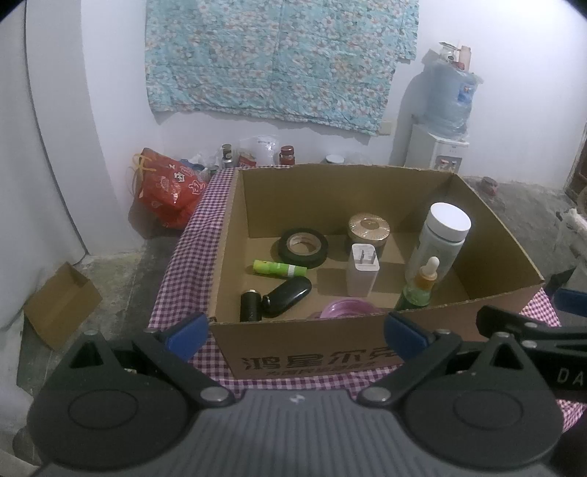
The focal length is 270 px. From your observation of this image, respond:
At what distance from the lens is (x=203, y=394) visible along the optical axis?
59 mm

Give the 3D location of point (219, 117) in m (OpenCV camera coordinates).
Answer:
(-0.402, -0.688, 1.260)

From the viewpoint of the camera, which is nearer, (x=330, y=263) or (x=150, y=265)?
(x=330, y=263)

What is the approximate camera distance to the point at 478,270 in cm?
31.2

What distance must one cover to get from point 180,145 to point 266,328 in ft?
4.679

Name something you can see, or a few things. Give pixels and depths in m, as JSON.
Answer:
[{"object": "gold-lidded jar", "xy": [369, 229], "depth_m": 0.360}, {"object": "dropper bottle", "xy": [422, 284], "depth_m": 0.255}, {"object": "white charger", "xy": [361, 270], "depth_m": 0.302}, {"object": "white-capped bottle", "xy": [441, 239], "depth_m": 0.275}, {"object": "black case", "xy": [286, 297], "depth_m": 0.303}, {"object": "red bag", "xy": [167, 190], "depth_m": 0.931}]

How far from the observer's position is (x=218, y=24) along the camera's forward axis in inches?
36.40

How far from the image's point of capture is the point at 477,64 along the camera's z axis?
1.063 m

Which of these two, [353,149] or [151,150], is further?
[353,149]

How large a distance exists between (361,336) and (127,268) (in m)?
1.063

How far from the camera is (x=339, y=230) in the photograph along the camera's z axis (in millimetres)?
420

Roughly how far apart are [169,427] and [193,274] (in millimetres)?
313

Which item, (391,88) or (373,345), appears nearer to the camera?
(373,345)

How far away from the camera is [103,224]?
915 millimetres

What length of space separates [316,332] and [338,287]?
0.145 metres

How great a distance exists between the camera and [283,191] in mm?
385

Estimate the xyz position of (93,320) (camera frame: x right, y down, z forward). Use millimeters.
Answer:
(-756, 256, 789)

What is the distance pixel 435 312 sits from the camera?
0.207 meters
